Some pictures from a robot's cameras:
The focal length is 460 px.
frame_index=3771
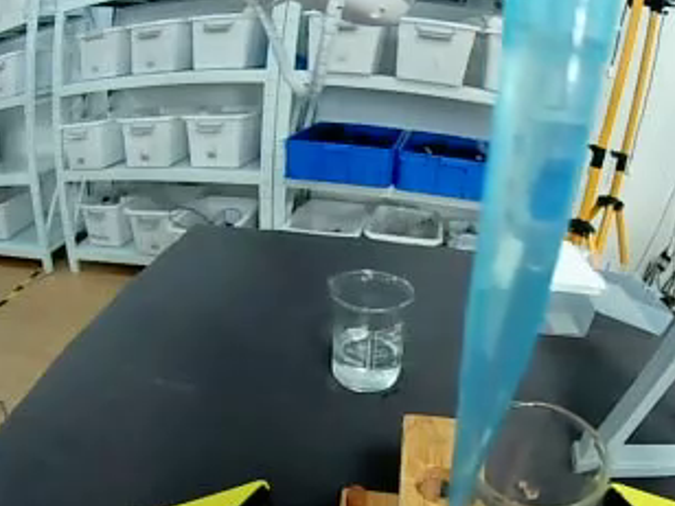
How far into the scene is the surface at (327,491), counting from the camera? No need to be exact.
Approximately 27 centimeters
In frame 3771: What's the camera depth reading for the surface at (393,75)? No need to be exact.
Approximately 168 centimeters
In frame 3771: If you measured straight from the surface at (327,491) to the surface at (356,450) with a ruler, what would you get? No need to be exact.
Approximately 4 centimeters
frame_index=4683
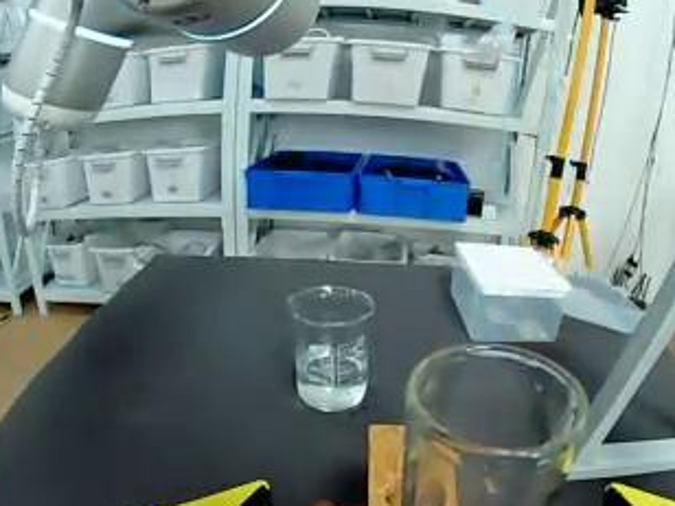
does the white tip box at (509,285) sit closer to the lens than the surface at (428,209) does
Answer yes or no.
Yes
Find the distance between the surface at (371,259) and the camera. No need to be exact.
Approximately 213 centimeters
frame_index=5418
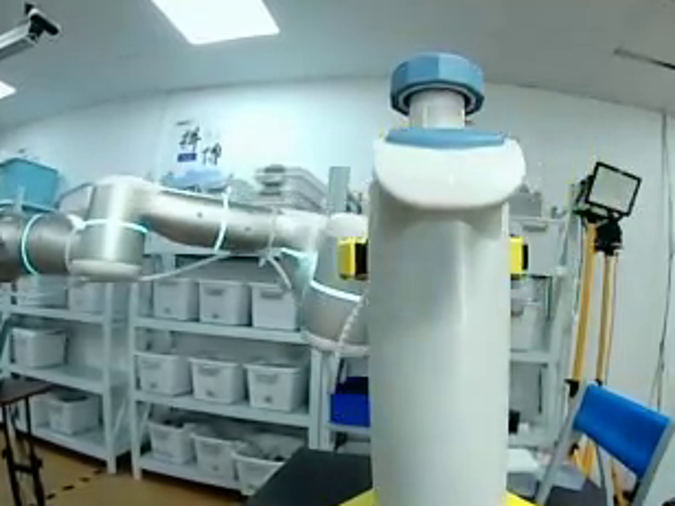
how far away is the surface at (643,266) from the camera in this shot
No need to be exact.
Approximately 241 centimeters
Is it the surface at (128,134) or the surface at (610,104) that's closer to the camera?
The surface at (610,104)
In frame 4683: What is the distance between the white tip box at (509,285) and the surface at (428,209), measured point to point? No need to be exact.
Approximately 128 centimeters
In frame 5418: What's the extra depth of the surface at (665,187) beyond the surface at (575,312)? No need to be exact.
Approximately 49 centimeters
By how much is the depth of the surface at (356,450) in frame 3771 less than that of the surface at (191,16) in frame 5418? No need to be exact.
199 centimeters
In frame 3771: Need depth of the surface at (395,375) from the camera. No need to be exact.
Approximately 37 centimeters
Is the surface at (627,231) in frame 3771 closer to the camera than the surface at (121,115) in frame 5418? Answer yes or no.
Yes
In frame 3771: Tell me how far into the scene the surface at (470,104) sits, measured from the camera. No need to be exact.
Approximately 209 centimeters
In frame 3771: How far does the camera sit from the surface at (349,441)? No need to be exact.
Approximately 32 centimeters
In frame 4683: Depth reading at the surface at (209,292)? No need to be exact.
Approximately 57 centimeters
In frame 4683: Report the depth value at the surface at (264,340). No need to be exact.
Approximately 46 centimeters
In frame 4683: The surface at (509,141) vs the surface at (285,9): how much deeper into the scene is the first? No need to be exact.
Approximately 181 centimeters
